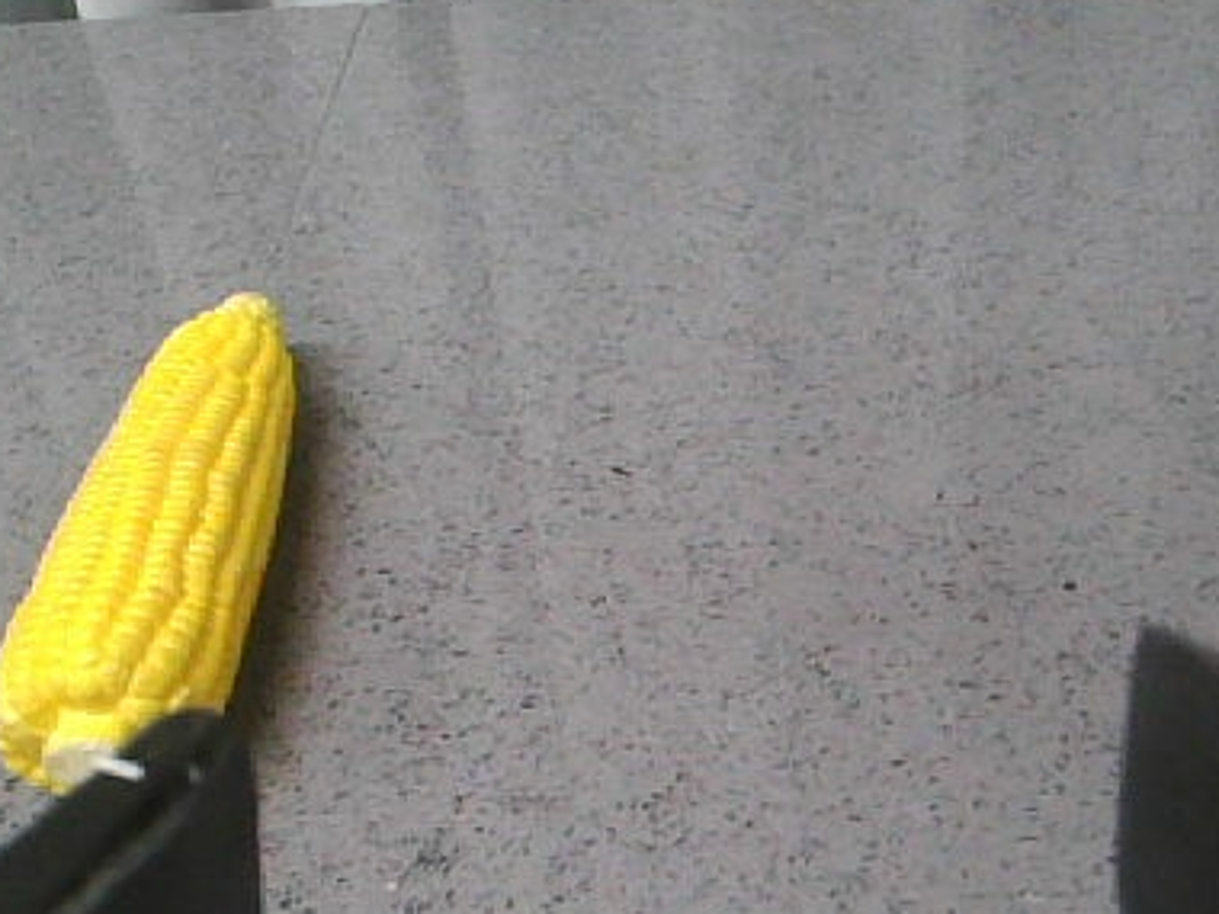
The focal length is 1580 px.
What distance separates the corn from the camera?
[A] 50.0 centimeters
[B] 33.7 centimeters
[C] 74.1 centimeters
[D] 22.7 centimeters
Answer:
B
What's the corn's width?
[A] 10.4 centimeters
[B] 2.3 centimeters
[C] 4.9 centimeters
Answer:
C
